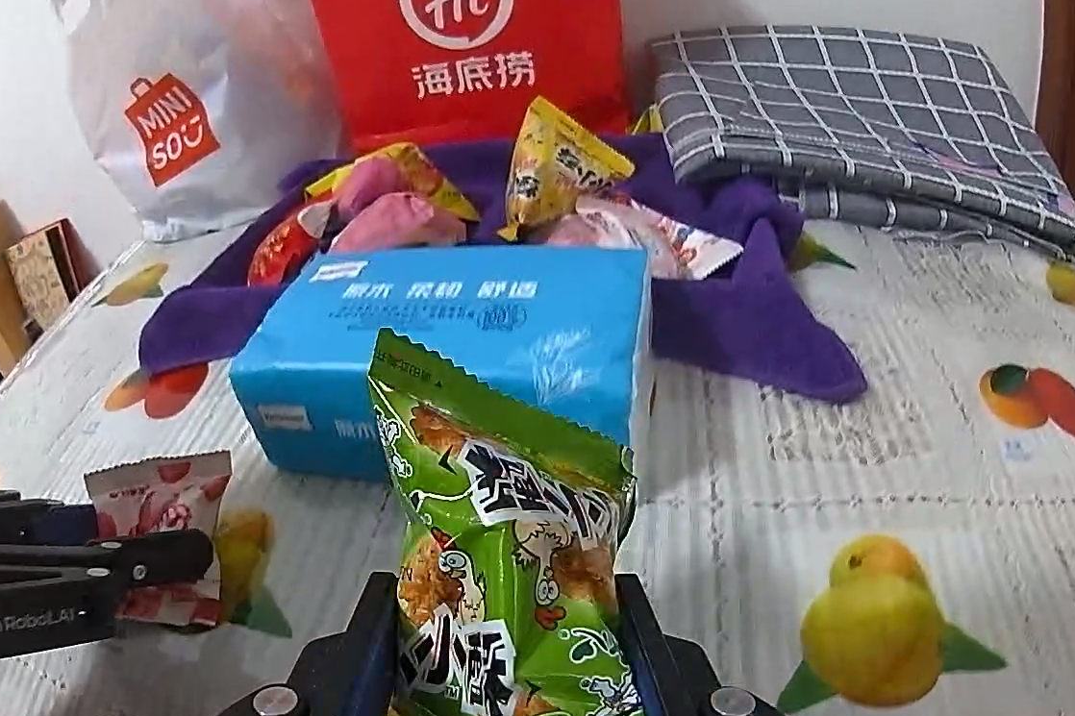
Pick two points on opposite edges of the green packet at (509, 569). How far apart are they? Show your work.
Physical span: about 3.8 cm
Endpoints: (398, 572), (613, 567)
Span in pixels = sqrt((613 - 398)^2 + (572 - 567)^2) = 215 px
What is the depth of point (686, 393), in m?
0.245
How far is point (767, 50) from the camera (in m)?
0.388
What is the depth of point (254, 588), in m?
0.205
